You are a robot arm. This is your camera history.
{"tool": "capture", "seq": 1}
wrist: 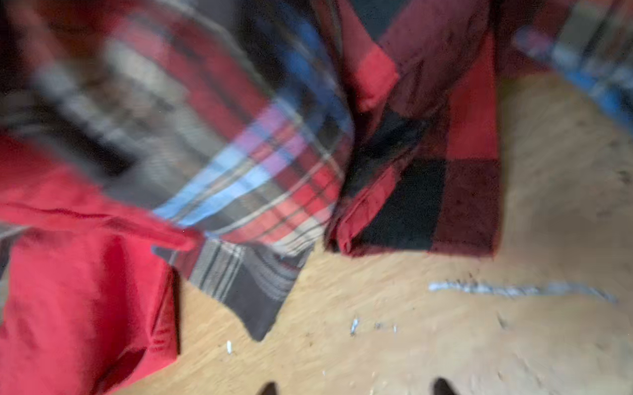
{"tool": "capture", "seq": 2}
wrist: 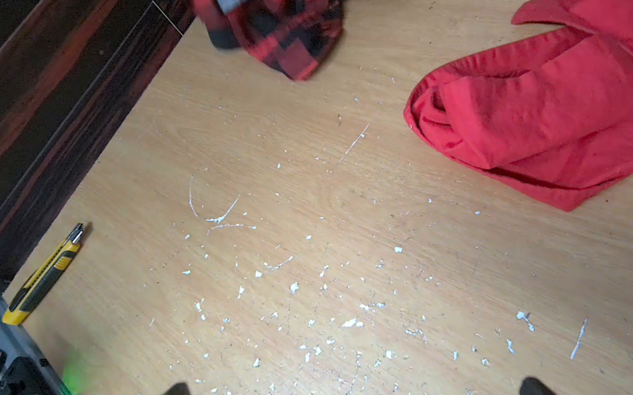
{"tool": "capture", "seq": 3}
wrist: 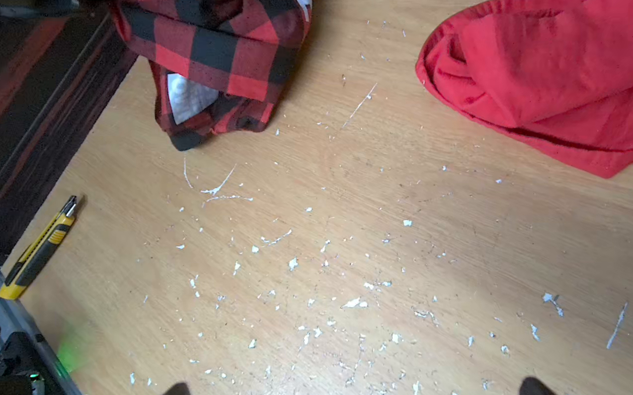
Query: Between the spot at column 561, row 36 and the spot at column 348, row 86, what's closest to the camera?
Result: the spot at column 561, row 36
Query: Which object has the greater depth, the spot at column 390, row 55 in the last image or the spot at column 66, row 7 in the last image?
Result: the spot at column 390, row 55 in the last image
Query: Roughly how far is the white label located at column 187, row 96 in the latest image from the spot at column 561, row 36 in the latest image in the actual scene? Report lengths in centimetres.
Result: 34.6 cm
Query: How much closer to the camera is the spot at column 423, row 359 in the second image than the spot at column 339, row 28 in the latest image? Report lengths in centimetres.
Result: 12.9 cm
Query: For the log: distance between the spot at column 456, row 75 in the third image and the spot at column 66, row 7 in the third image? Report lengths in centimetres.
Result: 32.3 cm
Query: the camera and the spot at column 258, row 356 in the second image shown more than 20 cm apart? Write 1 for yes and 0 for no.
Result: 1
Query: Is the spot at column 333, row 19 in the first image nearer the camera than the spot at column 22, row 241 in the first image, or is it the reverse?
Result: the spot at column 333, row 19 in the first image
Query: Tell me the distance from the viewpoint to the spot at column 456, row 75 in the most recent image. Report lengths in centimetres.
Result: 25.4 cm
